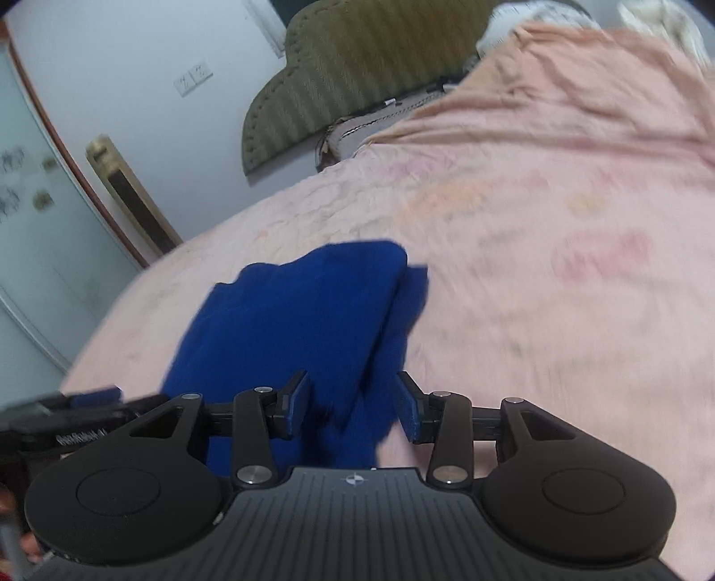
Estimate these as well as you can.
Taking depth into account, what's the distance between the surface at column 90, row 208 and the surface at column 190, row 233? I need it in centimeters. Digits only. 59.1
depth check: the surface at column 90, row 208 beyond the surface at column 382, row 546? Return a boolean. true
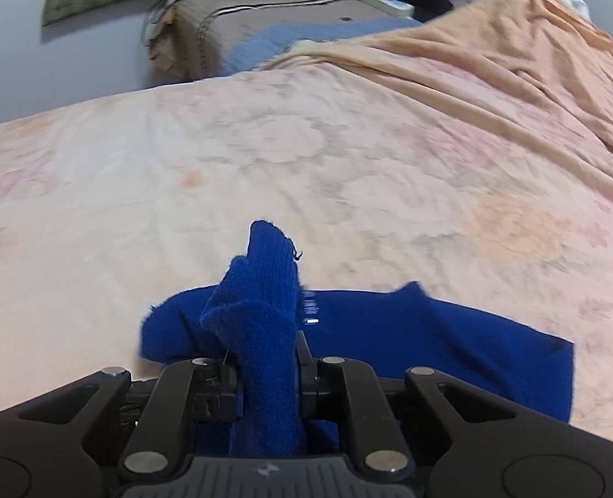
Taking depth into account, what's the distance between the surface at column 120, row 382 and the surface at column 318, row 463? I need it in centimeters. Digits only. 4.8
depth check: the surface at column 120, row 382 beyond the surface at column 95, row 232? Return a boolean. false
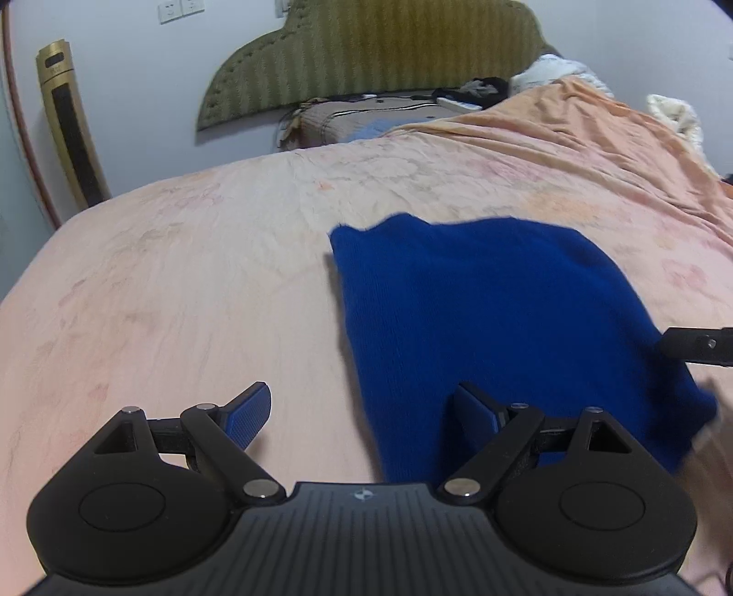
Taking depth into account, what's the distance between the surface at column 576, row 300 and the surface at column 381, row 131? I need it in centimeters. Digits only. 73.0
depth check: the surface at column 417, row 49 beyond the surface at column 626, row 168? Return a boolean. true
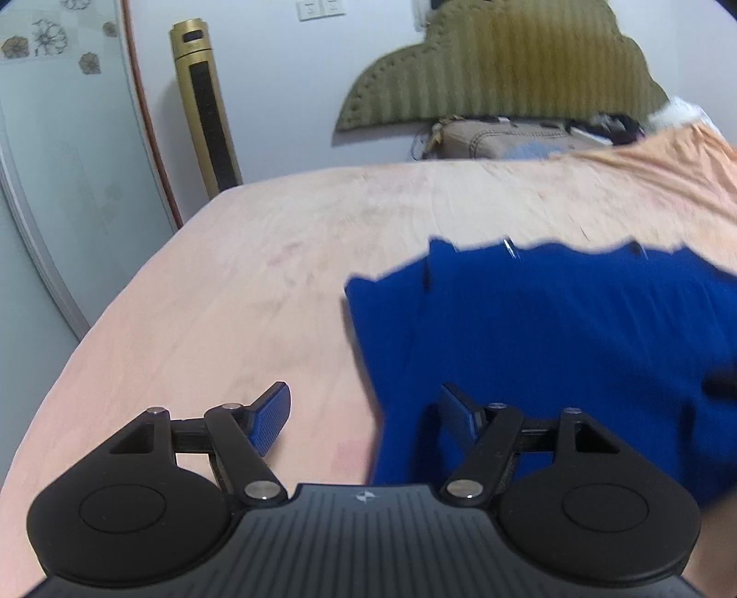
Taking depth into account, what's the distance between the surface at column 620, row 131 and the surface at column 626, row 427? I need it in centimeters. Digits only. 121.9
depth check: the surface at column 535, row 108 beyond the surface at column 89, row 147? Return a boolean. true
